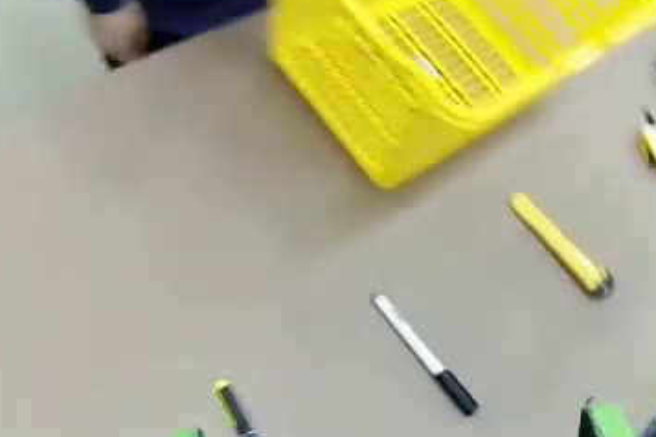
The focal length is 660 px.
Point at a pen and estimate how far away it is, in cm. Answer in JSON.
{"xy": [421, 351], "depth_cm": 59.0}
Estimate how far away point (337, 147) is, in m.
0.646
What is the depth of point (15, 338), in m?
0.482
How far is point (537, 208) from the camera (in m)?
0.705
